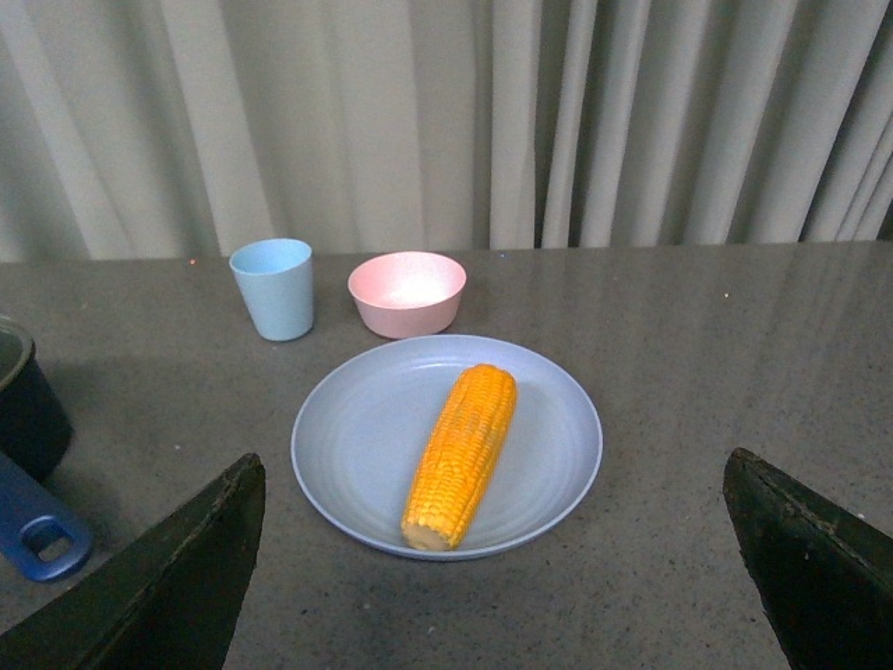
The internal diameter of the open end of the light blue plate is 211 mm.
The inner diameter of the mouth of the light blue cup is 68 mm.
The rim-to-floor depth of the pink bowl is 39 mm.
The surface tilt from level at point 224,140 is 86 degrees.
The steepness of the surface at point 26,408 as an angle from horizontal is 86 degrees.
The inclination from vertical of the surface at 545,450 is 82 degrees.
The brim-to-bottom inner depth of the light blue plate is 24 mm.
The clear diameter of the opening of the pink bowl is 107 mm.
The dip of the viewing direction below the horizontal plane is 33 degrees.
